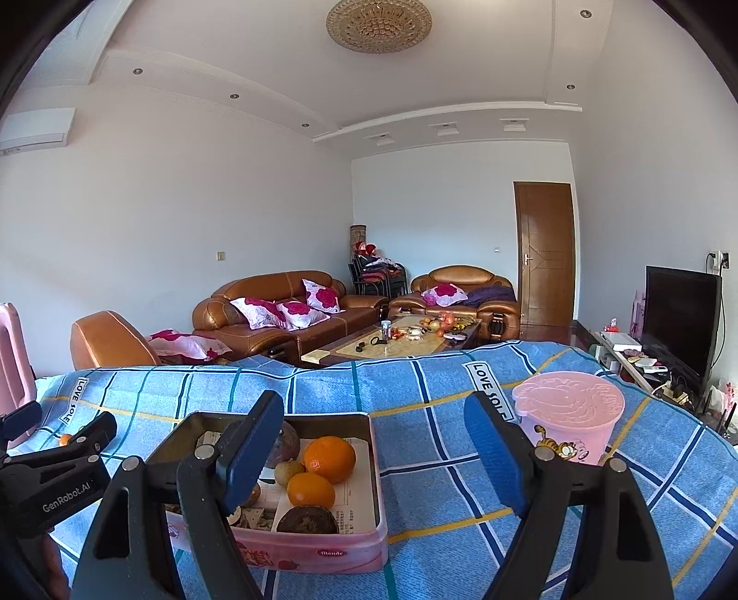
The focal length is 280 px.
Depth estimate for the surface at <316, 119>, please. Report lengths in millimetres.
2951 millimetres
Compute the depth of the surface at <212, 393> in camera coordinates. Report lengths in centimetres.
31.2 centimetres
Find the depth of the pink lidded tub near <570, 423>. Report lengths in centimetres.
15.8 centimetres
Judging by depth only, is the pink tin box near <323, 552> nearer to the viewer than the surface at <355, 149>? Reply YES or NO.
YES
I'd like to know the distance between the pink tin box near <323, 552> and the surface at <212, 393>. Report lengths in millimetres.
261 millimetres
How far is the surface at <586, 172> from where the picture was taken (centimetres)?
252.1 centimetres
